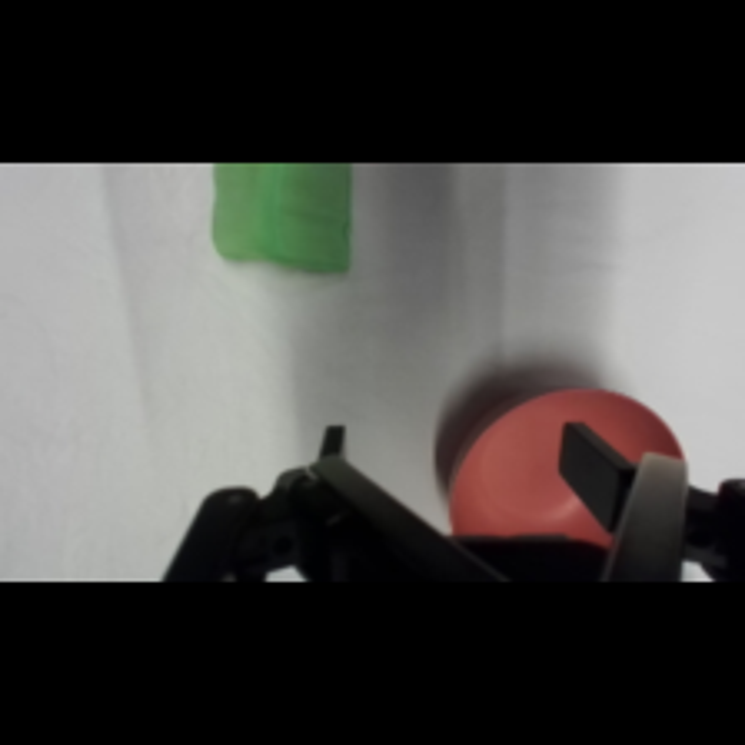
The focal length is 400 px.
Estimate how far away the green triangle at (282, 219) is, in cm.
28.8
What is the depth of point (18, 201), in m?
0.291
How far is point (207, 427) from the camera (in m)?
0.333
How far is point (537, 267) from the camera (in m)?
0.315
